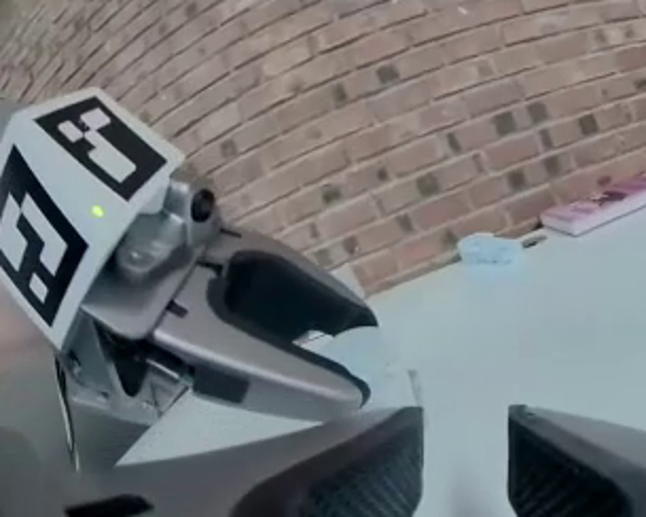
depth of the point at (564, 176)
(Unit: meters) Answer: 0.508 m
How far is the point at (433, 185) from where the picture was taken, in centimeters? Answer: 59.8 cm
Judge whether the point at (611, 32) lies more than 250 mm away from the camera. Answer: yes
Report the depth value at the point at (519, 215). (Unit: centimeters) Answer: 55.6 cm
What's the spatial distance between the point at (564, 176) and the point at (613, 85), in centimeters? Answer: 24.3 cm
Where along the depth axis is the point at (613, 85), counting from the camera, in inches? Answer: 16.8 in
